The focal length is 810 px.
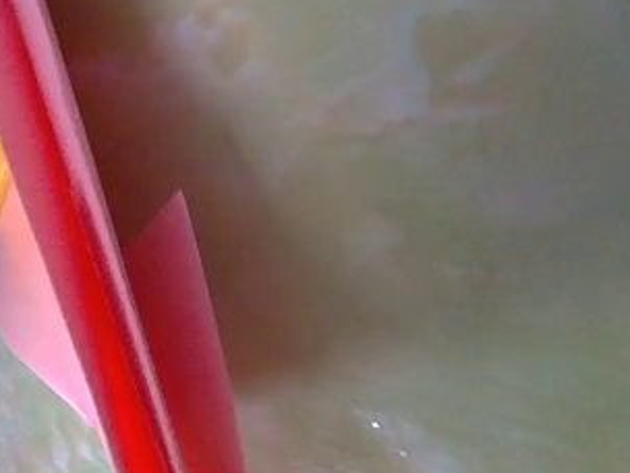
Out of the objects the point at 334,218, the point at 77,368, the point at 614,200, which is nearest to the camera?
the point at 614,200

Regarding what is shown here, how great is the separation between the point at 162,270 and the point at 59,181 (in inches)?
0.78

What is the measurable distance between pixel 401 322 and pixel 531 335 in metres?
0.015

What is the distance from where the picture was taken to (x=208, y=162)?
0.329 ft

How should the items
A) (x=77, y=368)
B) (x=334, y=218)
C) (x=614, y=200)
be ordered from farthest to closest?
1. (x=77, y=368)
2. (x=334, y=218)
3. (x=614, y=200)

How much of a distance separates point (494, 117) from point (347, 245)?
0.023 m

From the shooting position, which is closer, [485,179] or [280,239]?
[485,179]

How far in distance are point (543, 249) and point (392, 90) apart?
0.065ft

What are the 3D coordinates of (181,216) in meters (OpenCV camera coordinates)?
(-0.018, -0.003, 0.106)

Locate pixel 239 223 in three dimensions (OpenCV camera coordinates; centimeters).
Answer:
(-0.9, -0.2, 9.9)

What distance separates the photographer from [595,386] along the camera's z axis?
71 mm

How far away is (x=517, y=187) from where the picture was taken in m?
0.071

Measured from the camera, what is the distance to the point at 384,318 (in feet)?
0.284

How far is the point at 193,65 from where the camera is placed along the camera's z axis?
0.316 ft

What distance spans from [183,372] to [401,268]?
3.5cm

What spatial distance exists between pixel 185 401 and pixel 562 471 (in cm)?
4.6

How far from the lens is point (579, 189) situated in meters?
0.067

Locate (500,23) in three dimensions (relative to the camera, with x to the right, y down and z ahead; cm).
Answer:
(1.4, -1.6, 6.8)

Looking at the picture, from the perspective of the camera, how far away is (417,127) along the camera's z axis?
76 mm

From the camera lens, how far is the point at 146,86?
0.105 m

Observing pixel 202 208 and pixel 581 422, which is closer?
pixel 581 422

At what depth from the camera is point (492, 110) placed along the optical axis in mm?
71
